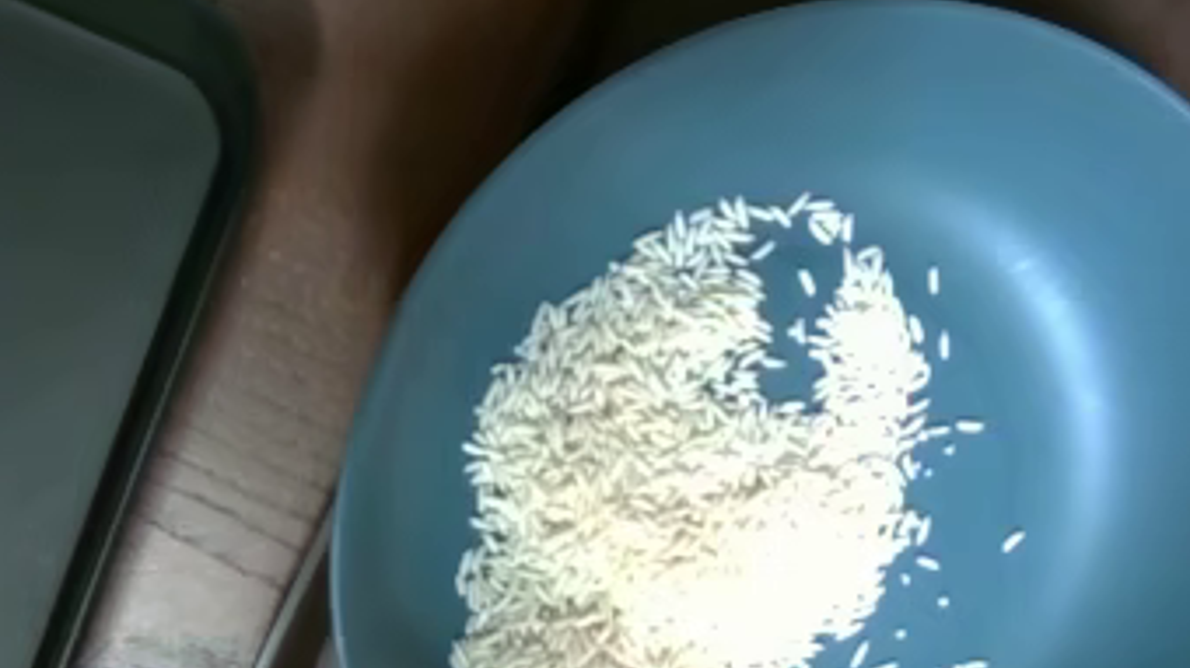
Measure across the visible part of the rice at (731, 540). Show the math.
True span ~ 9.9 cm
Endpoints: (475, 522), (901, 552)
Span in pixels = sqrt((901 - 475)**2 + (552 - 522)**2) = 427 px
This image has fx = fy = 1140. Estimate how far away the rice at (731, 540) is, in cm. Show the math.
Distance = focal length * true span / span in pixels = 1140 * 9.9 / 427 = 26.4 cm
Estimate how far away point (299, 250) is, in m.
0.237
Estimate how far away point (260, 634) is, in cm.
25.0
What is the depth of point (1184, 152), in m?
0.210
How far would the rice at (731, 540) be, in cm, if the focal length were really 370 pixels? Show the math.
Distance = focal length * true span / span in pixels = 370 * 9.9 / 427 = 8.6 cm
